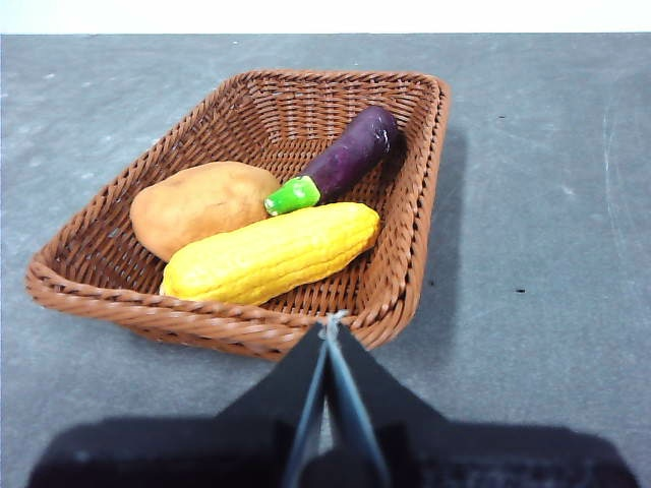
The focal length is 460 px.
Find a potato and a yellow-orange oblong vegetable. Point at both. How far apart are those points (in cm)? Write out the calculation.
Potato: pixel (204, 200), depth ≈ 25.4 cm
Yellow-orange oblong vegetable: pixel (247, 264), depth ≈ 23.6 cm
Difference across the image ≈ 4.4 cm
Depth difference = 25.4 − 23.6 = 1.8 cm
Total distance = √(difference across the image² + depth difference²) = √(4.4² + 1.8²) = 4.8 cm
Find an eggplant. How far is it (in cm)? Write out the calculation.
Location: (360, 147)
Edge pixels: (321, 153), (351, 186)
Apparent span = √((351 − 321)² + (186 − 153)²) = 45 px
True span ≈ 2.9 cm
Distance = focal length × true span ÷ apparent span = 460 × 2.9 ÷ 45 = 29.6 cm
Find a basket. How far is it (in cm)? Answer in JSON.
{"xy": [270, 119], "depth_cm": 41.4}
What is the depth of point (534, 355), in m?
0.24
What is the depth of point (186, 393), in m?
0.23
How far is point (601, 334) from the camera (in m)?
0.25
